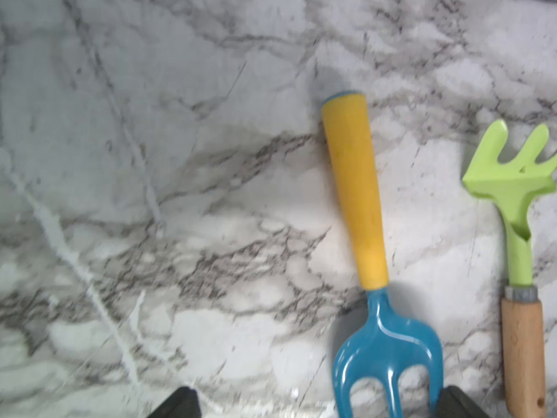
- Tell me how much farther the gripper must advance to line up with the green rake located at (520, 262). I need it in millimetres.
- 96 mm.
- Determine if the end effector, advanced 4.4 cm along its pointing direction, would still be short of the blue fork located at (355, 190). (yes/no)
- Yes.
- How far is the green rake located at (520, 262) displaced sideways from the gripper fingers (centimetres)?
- Best guess: 13.5 cm to the right.
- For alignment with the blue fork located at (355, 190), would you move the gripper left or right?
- For the blue fork located at (355, 190), it's right.
